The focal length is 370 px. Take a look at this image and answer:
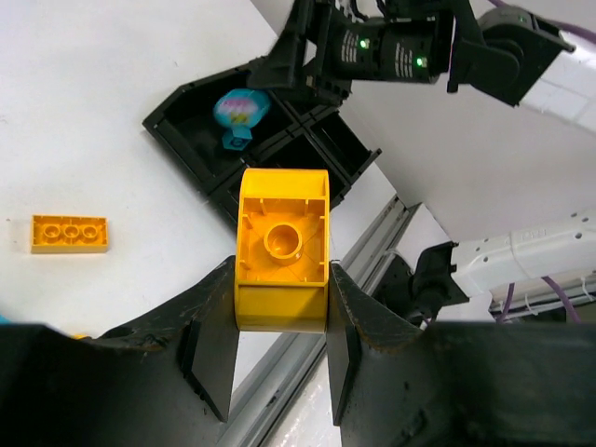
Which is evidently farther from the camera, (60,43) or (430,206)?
(430,206)

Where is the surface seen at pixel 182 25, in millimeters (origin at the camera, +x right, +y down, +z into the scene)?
(-189, -331, 595)

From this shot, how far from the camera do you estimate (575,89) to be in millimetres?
304

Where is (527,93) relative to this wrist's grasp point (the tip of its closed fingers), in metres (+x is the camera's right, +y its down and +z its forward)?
(0.206, -0.133, 0.166)

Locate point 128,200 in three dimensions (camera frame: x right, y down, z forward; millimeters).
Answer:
(-195, -30, 420)

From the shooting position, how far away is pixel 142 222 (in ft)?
1.38

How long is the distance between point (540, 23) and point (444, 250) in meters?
0.30

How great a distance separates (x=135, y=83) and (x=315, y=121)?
260mm

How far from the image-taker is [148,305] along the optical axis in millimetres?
387

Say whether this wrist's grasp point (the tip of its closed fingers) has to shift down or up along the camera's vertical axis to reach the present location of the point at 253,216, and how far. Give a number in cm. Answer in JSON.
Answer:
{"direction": "up", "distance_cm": 2.0}

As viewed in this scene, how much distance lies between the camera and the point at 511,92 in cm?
31.7

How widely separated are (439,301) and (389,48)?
0.34 meters

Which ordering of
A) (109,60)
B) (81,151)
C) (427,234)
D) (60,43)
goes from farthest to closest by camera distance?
(427,234), (109,60), (60,43), (81,151)

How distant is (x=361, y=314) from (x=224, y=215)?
0.40 metres

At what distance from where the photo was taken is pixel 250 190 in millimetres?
132

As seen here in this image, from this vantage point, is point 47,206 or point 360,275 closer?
point 47,206

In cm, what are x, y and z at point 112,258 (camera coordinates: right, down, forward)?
(-19.6, 3.3, 38.4)

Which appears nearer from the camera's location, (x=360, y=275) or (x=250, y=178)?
(x=250, y=178)

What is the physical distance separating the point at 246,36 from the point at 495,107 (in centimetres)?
47.7

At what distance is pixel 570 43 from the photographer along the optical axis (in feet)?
0.95

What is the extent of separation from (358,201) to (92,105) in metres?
0.45

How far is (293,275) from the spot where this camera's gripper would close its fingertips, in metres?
0.03

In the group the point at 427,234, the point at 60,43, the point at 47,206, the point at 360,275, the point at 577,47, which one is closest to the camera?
the point at 577,47

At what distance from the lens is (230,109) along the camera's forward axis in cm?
47.3

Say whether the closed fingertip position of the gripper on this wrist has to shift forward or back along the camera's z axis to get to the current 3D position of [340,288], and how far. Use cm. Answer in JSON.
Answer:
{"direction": "back", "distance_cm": 3.6}

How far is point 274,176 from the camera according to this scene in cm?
13.4

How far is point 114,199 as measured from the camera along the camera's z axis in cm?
41.0
